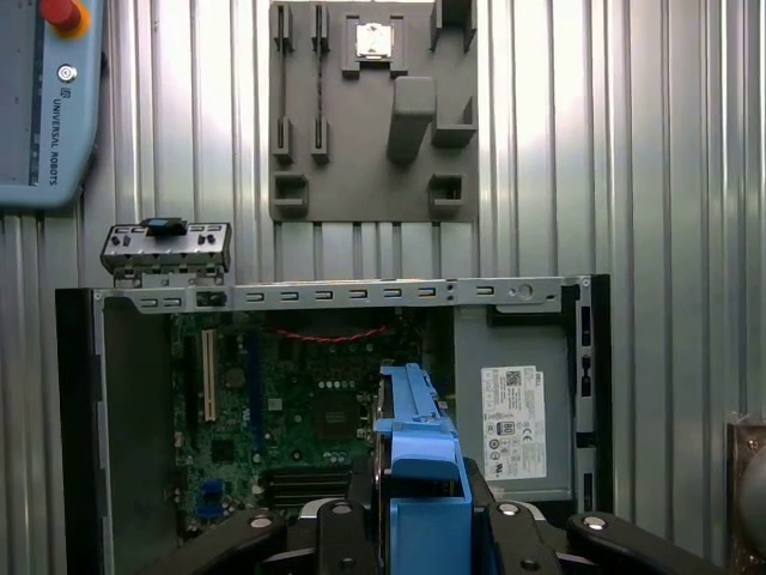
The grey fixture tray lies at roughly 18.2 in from the camera.
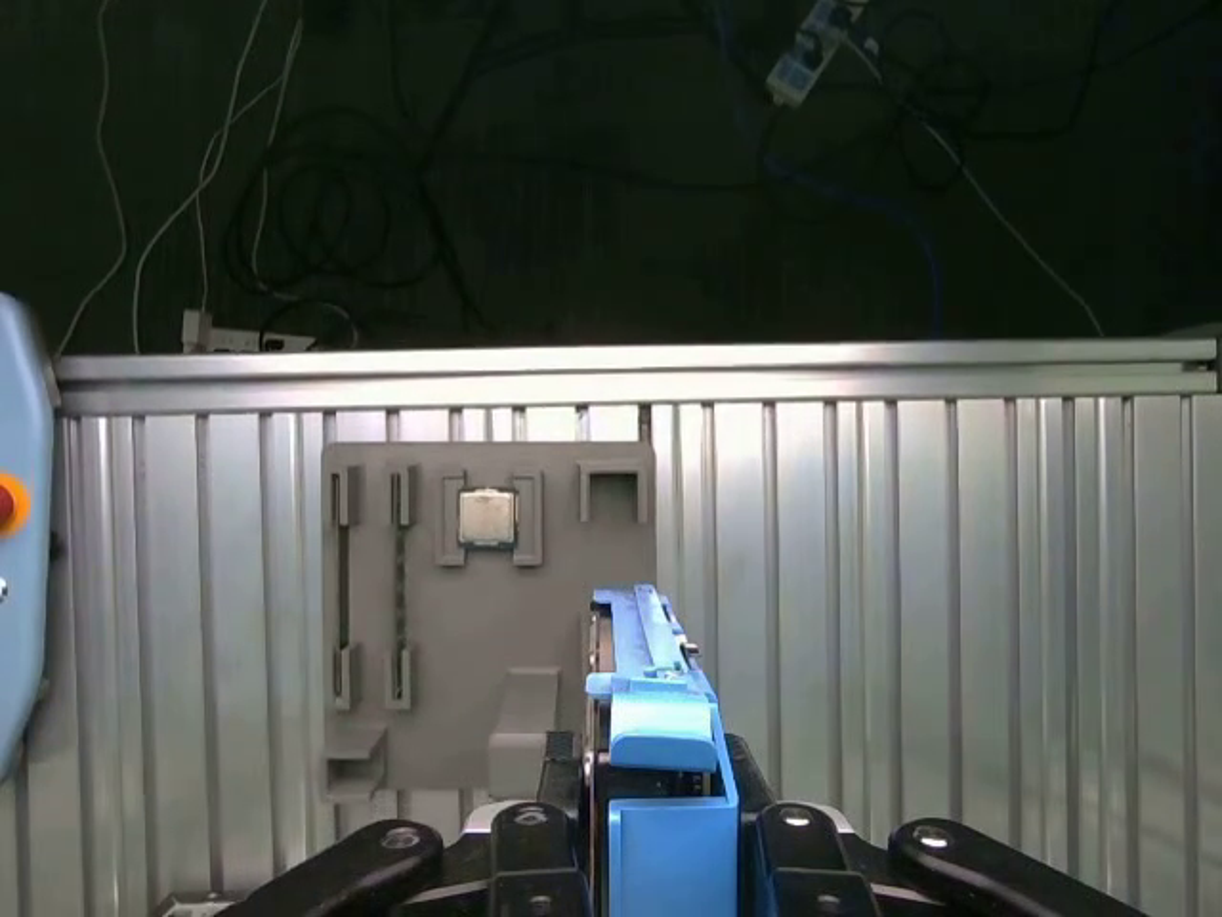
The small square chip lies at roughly 17.9 in from the camera.
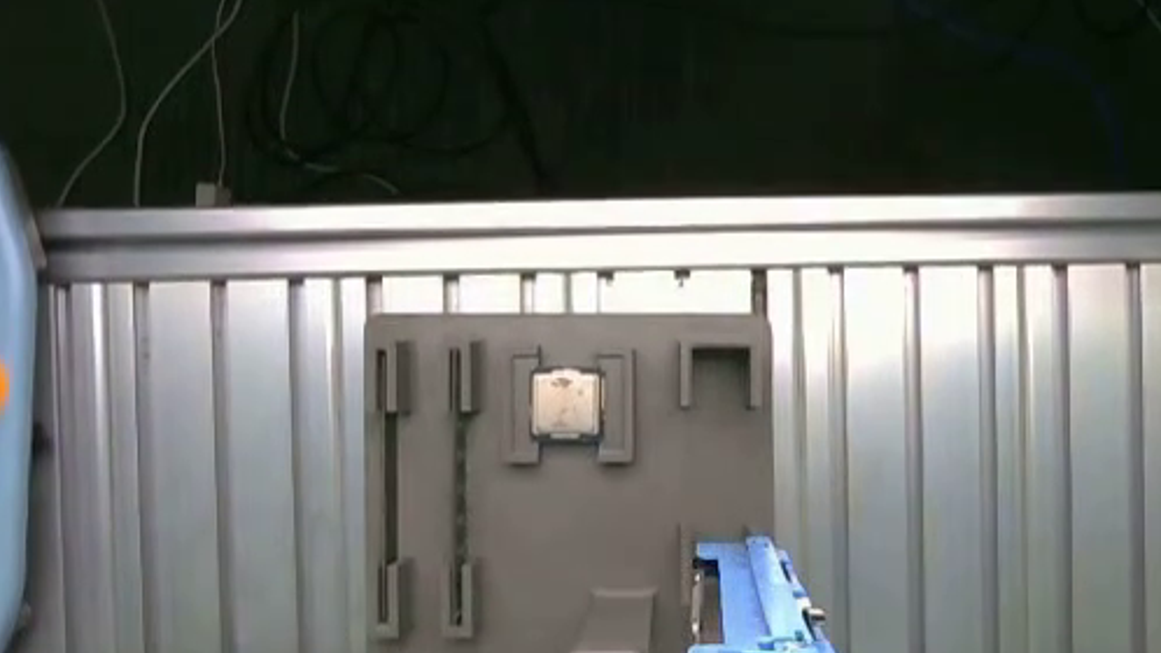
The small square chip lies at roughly 17.9 in from the camera.
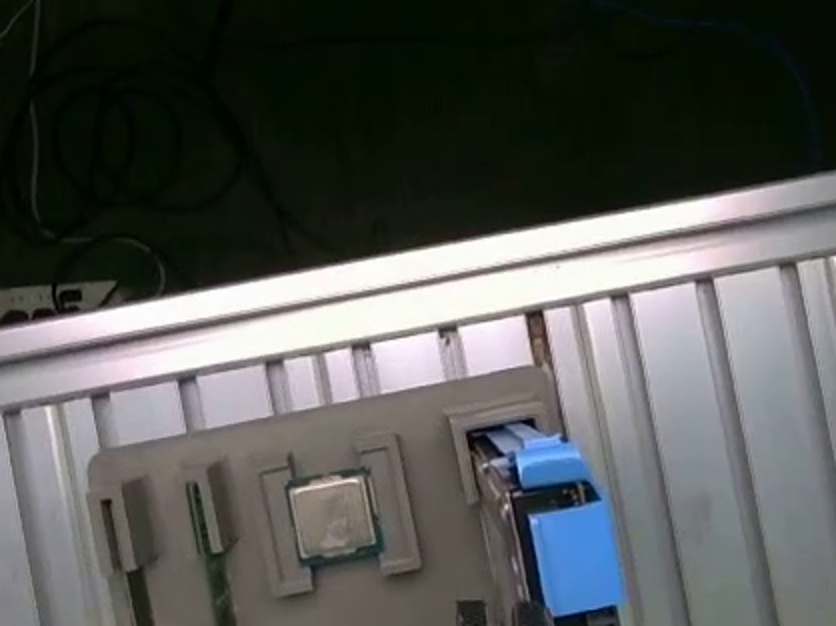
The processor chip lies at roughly 13.1 in from the camera.
